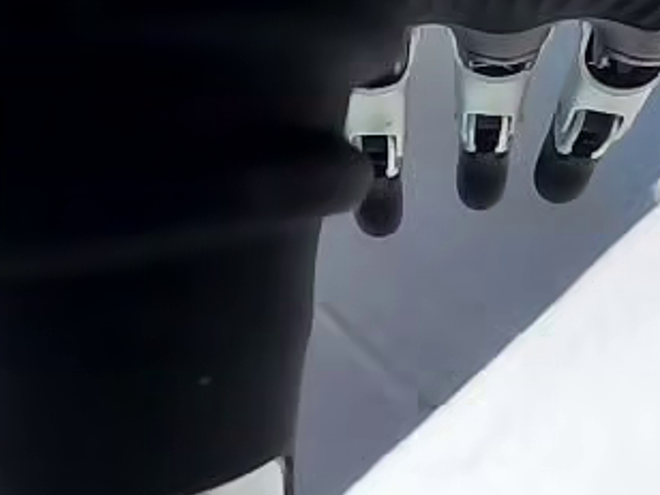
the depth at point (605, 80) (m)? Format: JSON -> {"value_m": 0.137}
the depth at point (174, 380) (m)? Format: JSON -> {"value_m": 0.055}
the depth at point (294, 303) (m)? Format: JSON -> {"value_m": 0.065}
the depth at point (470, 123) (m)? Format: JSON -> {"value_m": 0.171}
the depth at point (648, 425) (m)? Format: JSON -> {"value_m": 0.489}
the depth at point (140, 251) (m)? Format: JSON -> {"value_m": 0.050}
